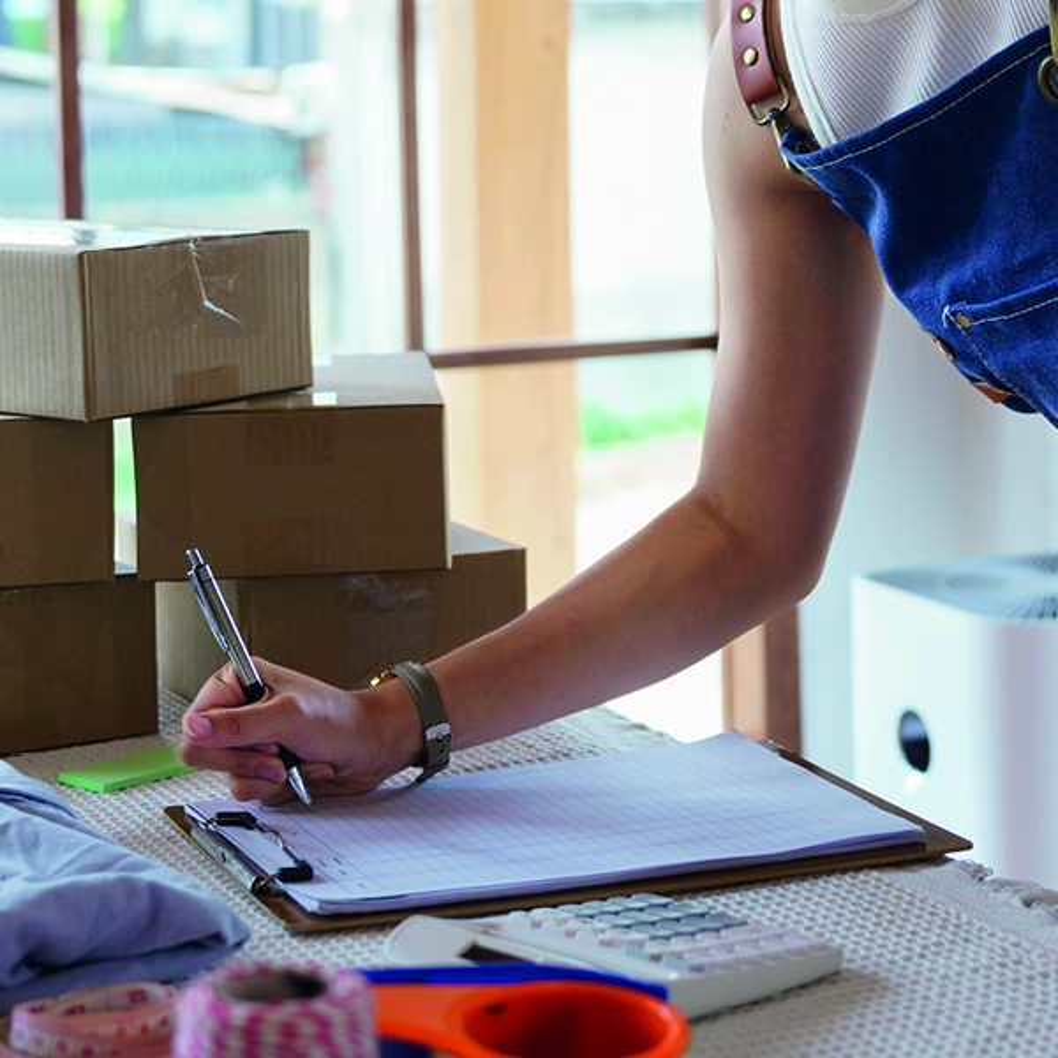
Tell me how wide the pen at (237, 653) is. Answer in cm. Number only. 1
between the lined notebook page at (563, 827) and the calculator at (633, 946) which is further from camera lined notebook page
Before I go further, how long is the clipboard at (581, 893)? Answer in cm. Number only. 30
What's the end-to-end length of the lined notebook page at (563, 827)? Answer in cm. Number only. 30
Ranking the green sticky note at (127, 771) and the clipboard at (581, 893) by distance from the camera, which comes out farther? green sticky note
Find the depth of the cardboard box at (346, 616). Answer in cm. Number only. 113
